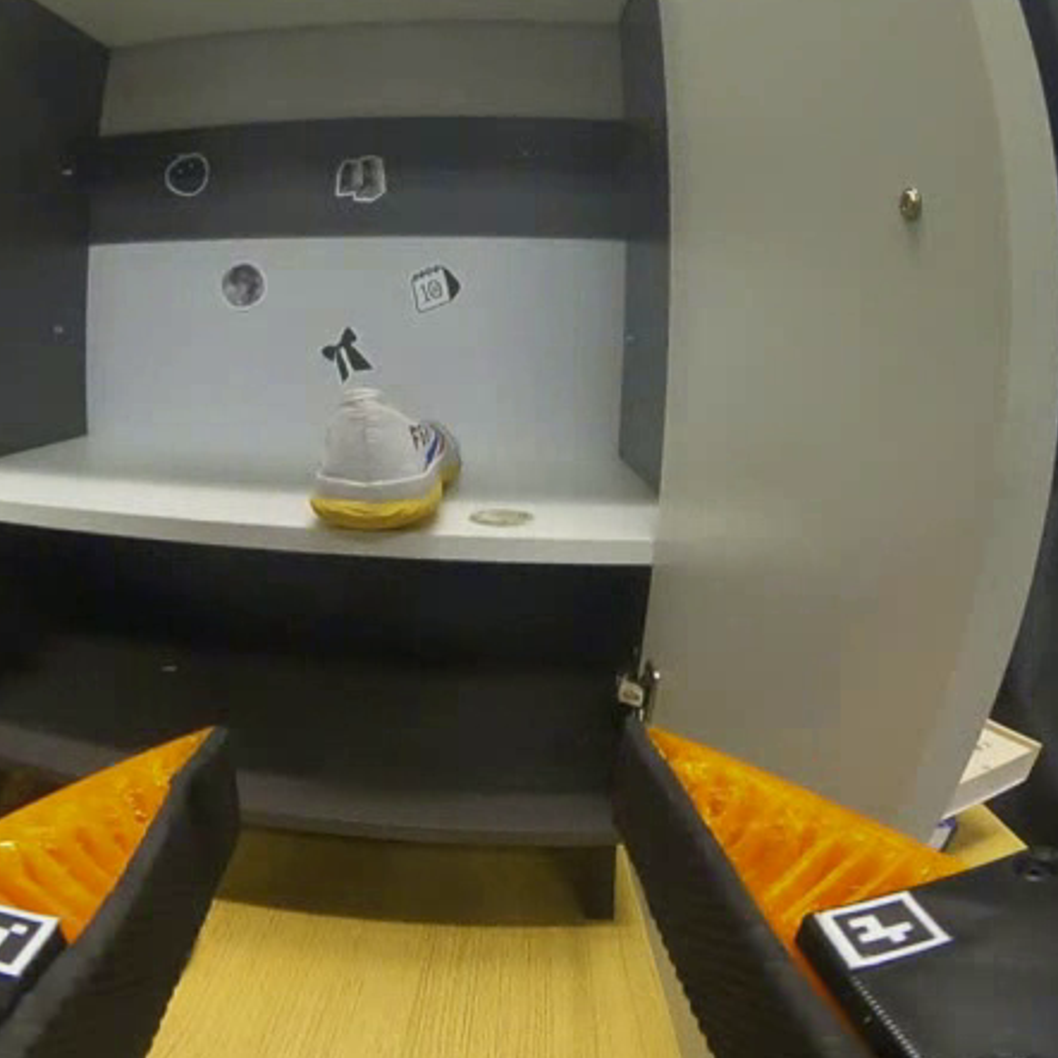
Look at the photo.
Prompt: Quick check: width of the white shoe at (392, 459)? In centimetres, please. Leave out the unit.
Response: 6.6

